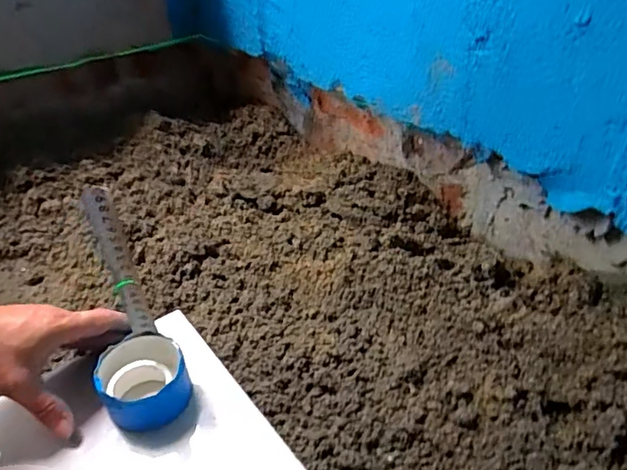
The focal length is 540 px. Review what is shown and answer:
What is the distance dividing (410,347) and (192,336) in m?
0.220

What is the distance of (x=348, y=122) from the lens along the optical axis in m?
0.817

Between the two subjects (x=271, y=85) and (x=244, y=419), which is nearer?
(x=244, y=419)

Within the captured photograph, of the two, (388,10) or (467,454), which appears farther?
(388,10)

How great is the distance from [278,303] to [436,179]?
0.888ft

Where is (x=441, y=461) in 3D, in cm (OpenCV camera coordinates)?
(10.1, 17.9, 42.3)

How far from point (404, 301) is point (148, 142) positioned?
500mm

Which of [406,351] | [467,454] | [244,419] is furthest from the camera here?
[406,351]

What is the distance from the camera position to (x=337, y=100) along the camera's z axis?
0.813m

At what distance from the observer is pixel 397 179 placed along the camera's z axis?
71.5 centimetres

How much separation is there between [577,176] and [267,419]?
35.7 cm

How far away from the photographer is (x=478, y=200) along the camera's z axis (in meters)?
0.663

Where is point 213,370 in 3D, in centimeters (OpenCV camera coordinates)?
(-9.6, 12.9, 51.2)

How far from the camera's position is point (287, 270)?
2.009ft

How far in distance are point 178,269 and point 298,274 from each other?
135mm

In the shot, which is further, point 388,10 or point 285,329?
point 388,10

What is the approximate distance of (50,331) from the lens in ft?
1.466

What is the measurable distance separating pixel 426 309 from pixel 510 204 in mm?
176

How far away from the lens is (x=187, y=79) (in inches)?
38.38

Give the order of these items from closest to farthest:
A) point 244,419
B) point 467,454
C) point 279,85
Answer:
point 467,454, point 244,419, point 279,85

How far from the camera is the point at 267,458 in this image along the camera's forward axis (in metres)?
0.441

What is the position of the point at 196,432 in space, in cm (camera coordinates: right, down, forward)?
(-10.1, 16.9, 46.0)

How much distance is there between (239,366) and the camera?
0.512 m
